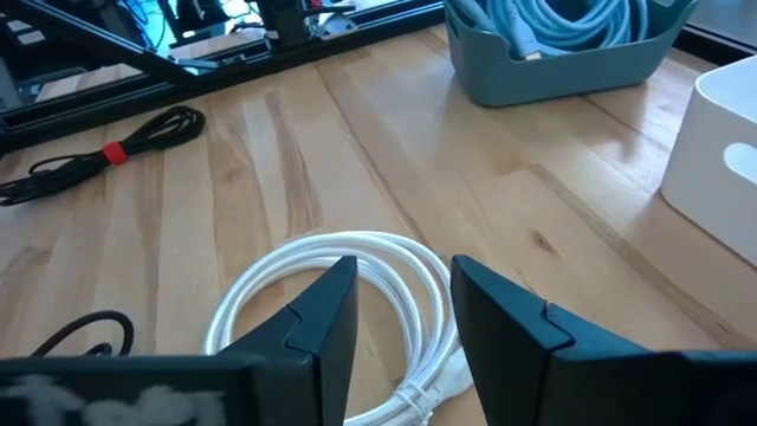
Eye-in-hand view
Does the teal bin at (503, 82) lie on the left-hand or right-hand side of the gripper? Return JSON.
Answer: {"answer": "right"}
how far do I still have to push forward to be even with the teal bin at (503, 82)
Give it in mm. Return JSON.
Answer: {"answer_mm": 265}
Tell me whether the jaws would still fall short of the white bin at (711, 173) once pushed 220mm along their axis. Return JSON.
Answer: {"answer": false}
Where does the white bin at (711, 173) sit laterally compared with the fingertips? Give it in mm. Return JSON. Positive means right.
Answer: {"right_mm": 189}
